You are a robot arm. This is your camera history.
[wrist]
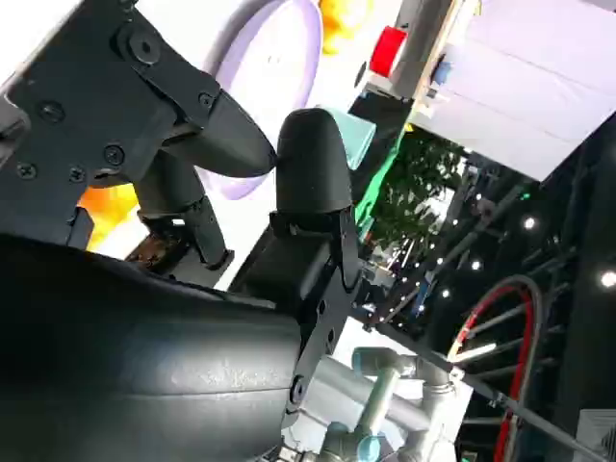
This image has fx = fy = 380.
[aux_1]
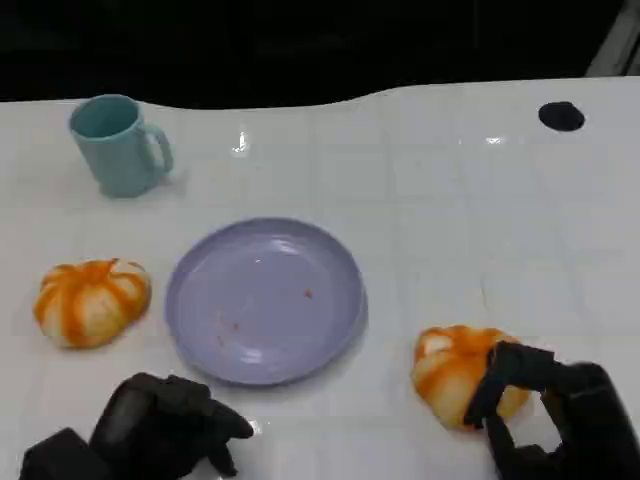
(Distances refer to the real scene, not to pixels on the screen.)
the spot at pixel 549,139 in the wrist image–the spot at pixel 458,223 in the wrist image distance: 10.0 ft
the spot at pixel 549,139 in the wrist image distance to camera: 7.6 ft
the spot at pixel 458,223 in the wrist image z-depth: 17.2 ft
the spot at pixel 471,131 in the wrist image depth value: 8.3 ft
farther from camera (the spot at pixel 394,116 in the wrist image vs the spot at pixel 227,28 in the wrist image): the spot at pixel 394,116 in the wrist image
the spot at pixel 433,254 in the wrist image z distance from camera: 17.9 ft
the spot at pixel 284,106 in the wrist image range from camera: 1.4 ft
